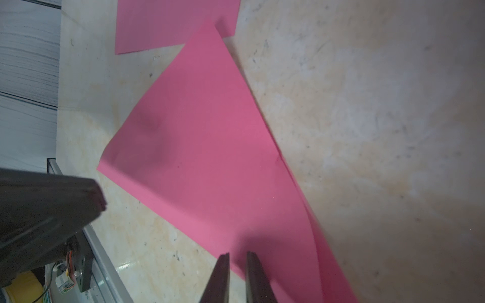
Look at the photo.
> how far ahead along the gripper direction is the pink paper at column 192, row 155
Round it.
4 centimetres
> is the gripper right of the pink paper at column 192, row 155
yes
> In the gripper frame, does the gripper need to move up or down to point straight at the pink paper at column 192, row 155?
up
